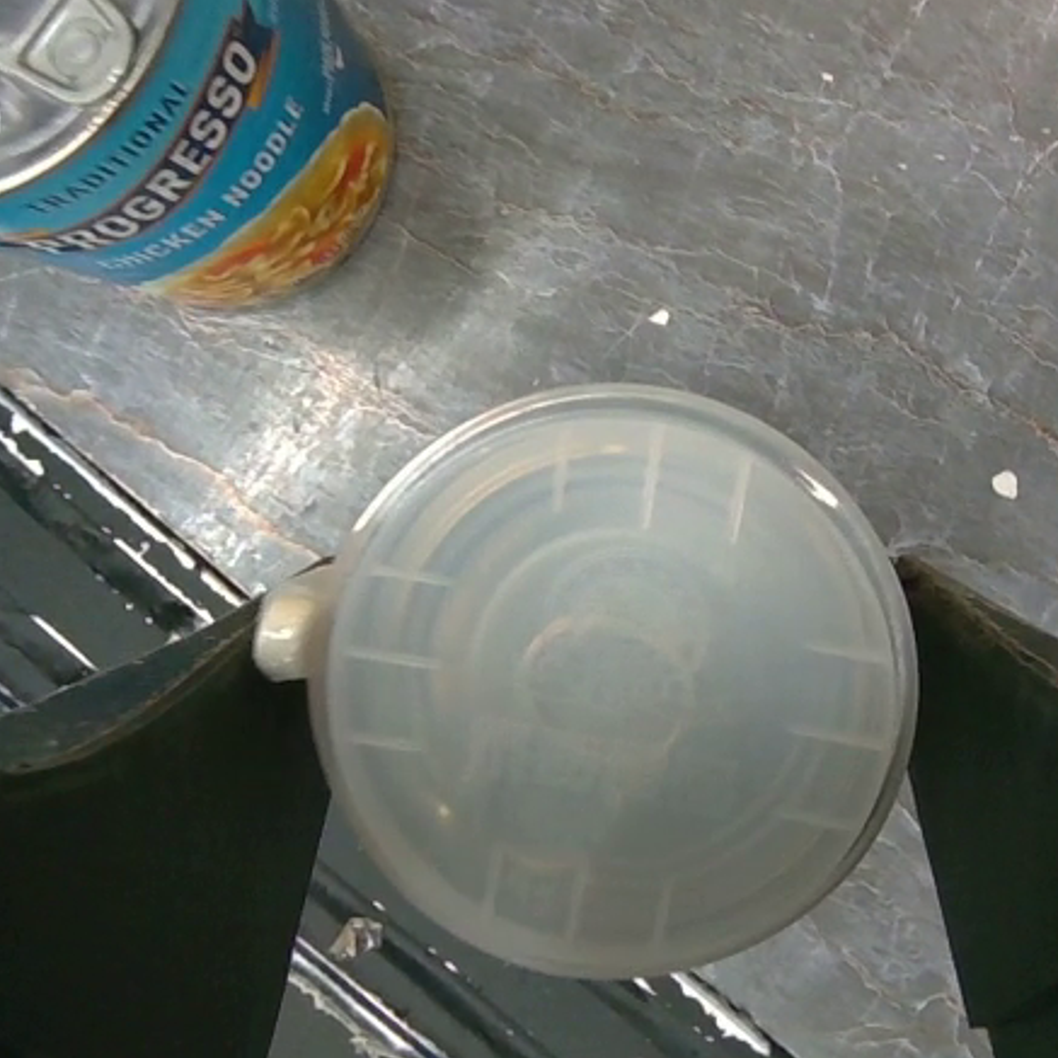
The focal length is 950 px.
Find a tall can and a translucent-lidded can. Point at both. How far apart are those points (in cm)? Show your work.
Tall can: pixel (122, 90), depth: about 13.2 cm
Translucent-lidded can: pixel (606, 650), depth: about 10.2 cm
Offset in the image plane: about 10.1 cm
Depth offset = 13.2 - 10.2 = 3.0 cm
Total distance = sqrt(offset in the image plane^2 + depth offset^2) = sqrt(10.1^2 + 3.0^2) = 10.5 cm
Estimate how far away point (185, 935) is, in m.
0.09
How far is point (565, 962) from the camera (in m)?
0.10
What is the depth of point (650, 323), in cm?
24.0
